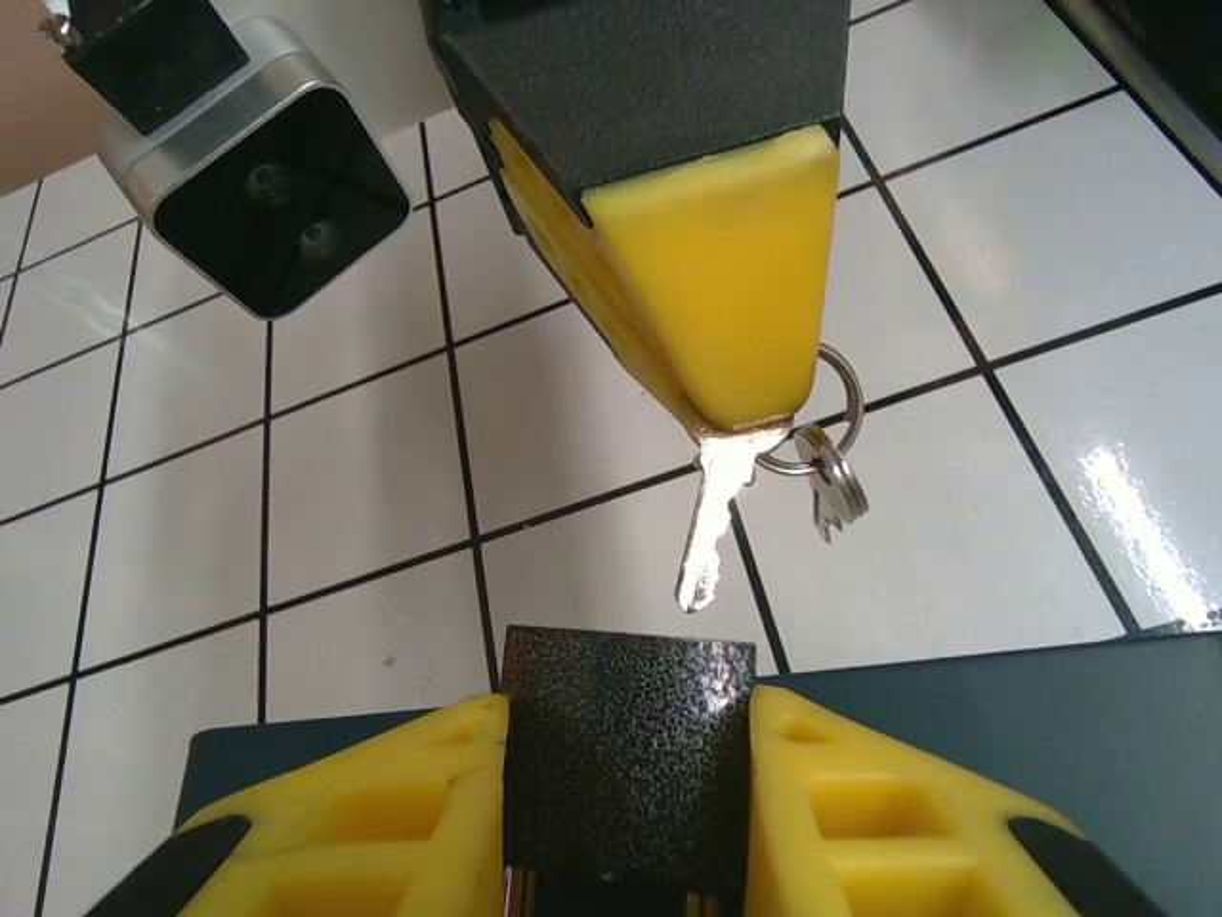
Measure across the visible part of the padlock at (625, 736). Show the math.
True span ≈ 2.6 cm
Endpoints: (615, 880), (633, 634)
Apparent span = √((633 - 615)² + (880 - 634)²) = 247 px
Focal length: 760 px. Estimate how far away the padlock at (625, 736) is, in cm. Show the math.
Distance from the camera = focal length × true span / apparent span = 760 × 2.6 / 247 = 8.0 cm
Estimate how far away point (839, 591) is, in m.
0.249
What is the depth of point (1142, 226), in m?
0.271
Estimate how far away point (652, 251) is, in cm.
10.0
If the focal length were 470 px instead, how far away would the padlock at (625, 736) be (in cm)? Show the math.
Distance from the camera = focal length × true span / apparent span = 470 × 2.6 / 247 = 4.9 cm
